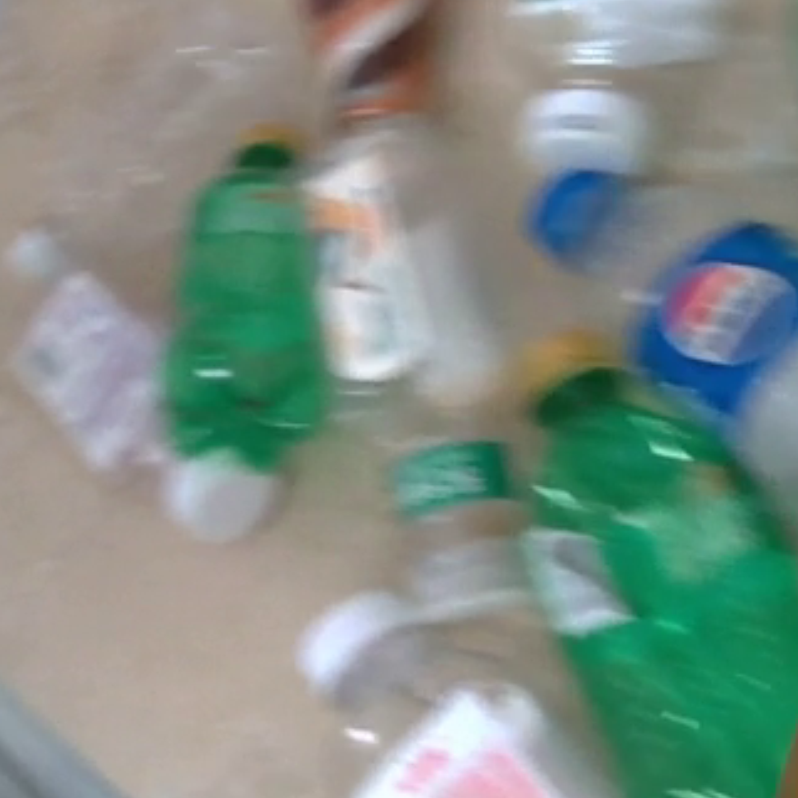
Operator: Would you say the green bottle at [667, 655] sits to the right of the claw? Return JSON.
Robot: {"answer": true}
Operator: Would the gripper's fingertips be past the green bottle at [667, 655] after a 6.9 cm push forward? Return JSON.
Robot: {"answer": false}
